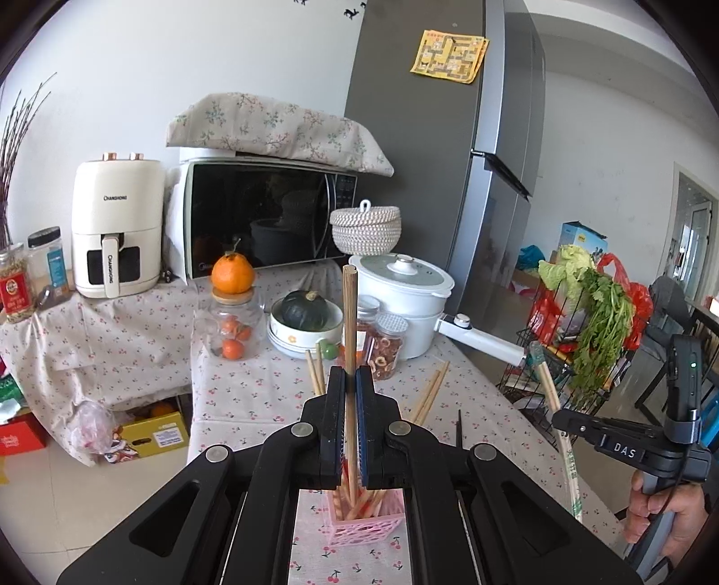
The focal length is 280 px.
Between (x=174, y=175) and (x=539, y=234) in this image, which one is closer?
(x=174, y=175)

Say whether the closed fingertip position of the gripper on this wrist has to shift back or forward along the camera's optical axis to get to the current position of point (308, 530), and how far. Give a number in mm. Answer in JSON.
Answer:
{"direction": "forward", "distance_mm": 110}

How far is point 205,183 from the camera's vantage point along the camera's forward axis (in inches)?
17.59

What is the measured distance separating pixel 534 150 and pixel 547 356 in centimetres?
102.5

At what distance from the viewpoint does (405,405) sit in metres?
0.471

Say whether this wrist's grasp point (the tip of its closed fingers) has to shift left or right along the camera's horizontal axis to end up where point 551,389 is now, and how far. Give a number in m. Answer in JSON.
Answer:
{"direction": "right", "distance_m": 0.200}

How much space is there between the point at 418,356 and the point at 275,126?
58.9 cm

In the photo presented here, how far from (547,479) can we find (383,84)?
119.7cm

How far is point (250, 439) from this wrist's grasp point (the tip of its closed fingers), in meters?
0.308

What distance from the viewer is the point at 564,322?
49.0 centimetres

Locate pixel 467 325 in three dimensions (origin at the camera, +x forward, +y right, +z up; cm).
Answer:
(54.9, 24.7, -4.6)

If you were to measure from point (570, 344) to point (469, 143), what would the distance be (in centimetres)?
58.9

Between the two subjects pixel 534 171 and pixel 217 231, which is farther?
pixel 534 171

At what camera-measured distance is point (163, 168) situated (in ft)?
1.479

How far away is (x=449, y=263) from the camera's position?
777 millimetres

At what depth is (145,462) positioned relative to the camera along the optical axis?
1.571 ft

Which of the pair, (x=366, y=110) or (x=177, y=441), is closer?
(x=177, y=441)

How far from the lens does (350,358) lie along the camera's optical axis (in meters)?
0.122

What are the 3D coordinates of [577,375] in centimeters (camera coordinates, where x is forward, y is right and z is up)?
(38.6, 43.7, -13.9)

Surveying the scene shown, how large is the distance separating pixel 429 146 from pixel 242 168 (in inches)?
21.95

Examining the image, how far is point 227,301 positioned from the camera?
0.463 m

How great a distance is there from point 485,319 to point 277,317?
1.024m

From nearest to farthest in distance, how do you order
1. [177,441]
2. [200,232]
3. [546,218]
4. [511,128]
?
1. [200,232]
2. [177,441]
3. [511,128]
4. [546,218]

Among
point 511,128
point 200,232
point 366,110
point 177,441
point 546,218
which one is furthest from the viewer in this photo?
point 546,218

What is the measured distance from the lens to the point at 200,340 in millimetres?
523

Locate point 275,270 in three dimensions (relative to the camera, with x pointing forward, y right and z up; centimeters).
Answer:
(72.1, -20.5, 8.9)

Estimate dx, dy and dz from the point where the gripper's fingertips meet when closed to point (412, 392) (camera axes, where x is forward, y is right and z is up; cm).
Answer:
(37.8, 12.0, -13.7)
